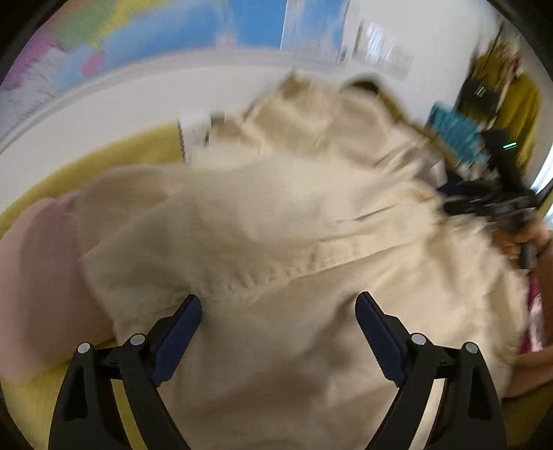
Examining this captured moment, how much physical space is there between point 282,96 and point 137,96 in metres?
0.204

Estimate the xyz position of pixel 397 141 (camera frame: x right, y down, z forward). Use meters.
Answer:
(0.162, -0.125, 0.231)

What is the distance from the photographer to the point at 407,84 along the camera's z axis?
1.355 ft

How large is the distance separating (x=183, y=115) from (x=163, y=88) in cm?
5.2

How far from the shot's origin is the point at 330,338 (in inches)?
4.21

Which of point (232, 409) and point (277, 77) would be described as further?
point (277, 77)

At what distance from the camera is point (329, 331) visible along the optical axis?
0.109 meters

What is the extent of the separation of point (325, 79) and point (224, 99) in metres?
0.202

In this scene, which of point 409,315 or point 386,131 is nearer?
point 409,315

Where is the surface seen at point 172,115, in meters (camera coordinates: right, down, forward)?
(-0.144, -0.164, 0.231)

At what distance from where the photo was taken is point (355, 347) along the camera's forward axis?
104 mm

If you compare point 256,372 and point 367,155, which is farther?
point 367,155

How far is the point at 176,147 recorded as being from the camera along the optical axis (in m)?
0.245

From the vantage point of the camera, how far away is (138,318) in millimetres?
100

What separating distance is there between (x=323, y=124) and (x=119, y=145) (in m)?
0.272

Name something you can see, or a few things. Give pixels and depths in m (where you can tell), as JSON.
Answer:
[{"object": "rumpled cream garment", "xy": [276, 242]}, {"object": "yellow cover", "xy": [114, 152], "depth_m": 0.203}]

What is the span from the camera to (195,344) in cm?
10.1

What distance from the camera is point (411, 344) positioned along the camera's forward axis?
63 mm
